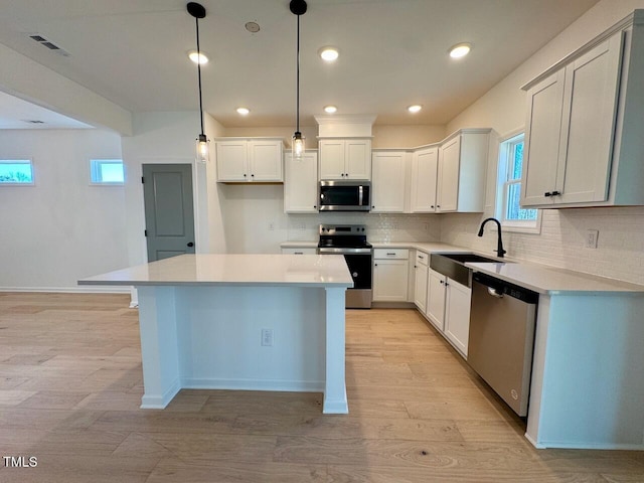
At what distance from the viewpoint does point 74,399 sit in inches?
74.4

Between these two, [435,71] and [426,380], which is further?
[435,71]

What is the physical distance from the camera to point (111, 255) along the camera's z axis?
4.40 metres

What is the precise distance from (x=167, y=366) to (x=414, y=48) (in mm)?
3169

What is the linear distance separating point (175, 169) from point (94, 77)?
3.90 feet

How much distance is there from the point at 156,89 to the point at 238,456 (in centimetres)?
358

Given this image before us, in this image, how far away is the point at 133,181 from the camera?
3.64m

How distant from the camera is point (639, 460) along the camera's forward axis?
1.43 metres

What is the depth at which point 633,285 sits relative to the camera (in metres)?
1.47

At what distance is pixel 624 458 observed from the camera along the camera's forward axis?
1438mm

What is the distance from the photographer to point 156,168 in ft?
11.9

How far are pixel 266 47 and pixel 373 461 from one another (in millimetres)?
3042

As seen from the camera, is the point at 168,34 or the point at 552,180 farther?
the point at 168,34

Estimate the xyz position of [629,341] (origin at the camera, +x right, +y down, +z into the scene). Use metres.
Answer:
(1.65, 0.54, 1.41)

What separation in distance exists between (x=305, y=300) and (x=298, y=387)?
0.69 m

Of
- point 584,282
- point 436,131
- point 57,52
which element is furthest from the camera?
point 436,131

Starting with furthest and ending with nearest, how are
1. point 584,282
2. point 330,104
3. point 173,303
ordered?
point 330,104 > point 173,303 > point 584,282

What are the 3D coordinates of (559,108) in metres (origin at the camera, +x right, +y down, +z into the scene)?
(1.52, -0.85, 1.67)

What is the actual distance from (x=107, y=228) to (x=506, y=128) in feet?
19.0

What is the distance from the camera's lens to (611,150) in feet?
4.52

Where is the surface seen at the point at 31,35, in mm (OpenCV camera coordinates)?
(-2316, -1641, 2090)

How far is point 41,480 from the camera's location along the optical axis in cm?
130

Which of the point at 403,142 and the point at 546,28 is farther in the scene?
the point at 403,142
